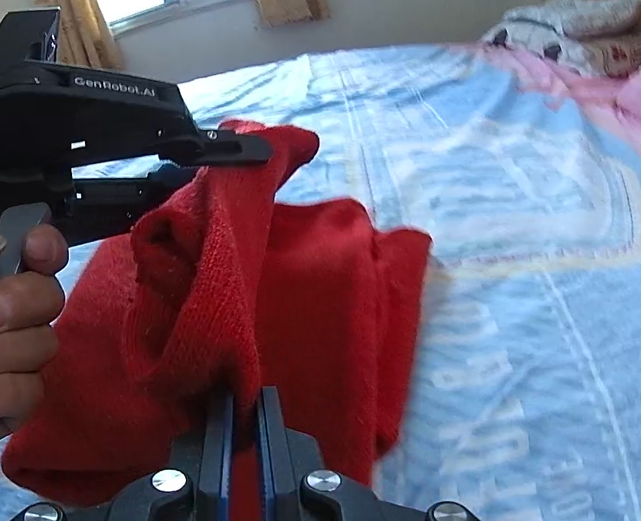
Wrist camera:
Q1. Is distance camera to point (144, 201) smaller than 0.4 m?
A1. yes

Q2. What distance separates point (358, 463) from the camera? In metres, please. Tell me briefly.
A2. I'd say 0.147 m.

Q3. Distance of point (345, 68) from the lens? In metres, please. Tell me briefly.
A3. 0.962 m from the camera.

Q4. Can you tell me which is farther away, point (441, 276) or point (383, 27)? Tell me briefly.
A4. Point (383, 27) is further away.

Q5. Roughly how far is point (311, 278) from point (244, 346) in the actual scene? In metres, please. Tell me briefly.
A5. Just about 0.104 m.

